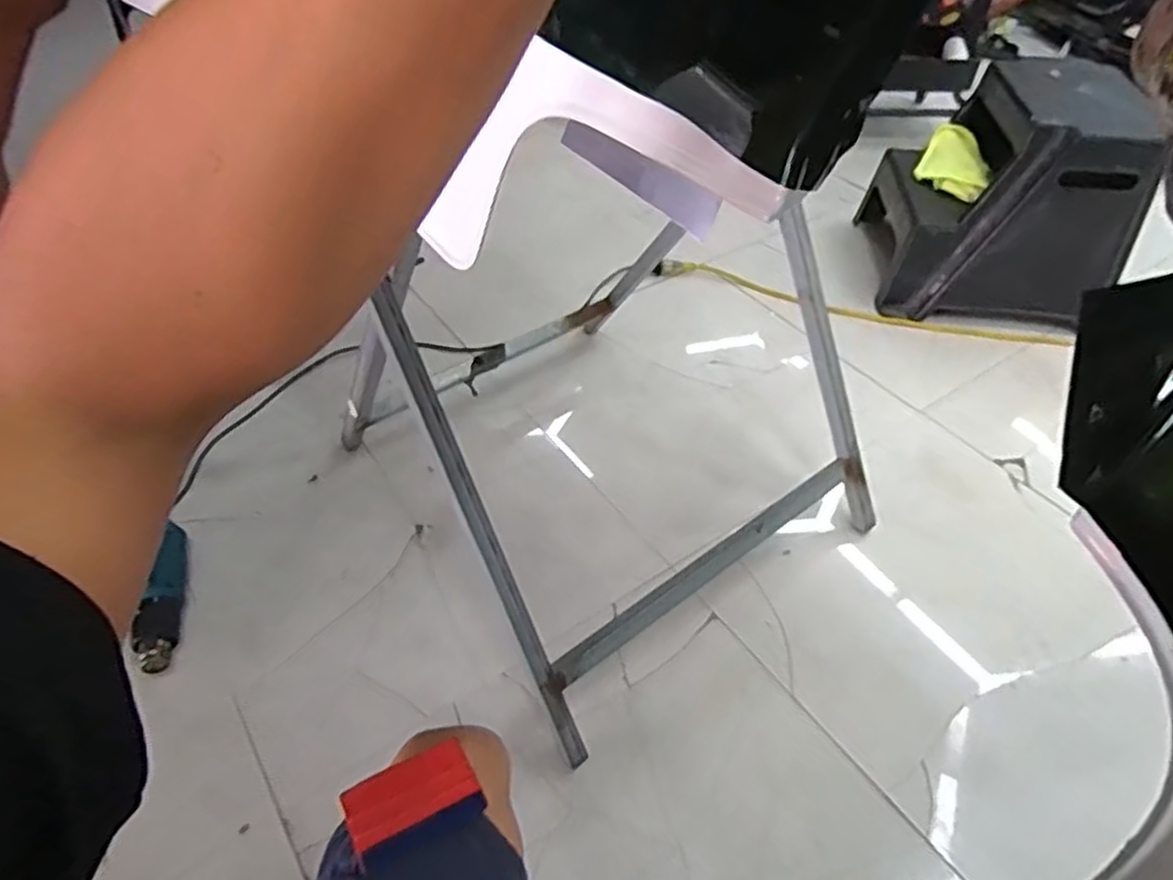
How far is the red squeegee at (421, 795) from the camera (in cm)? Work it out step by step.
Endpoints: (346, 832), (474, 772)
Actual size ≈ 11.1 cm
Size in the image = √((474 − 346)² + (832 − 772)²) = 141 px
Focal length ≈ 740 px
Distance from the camera = focal length × actual size ÷ size in the image = 740 × 11.1 ÷ 141 = 58.3 cm
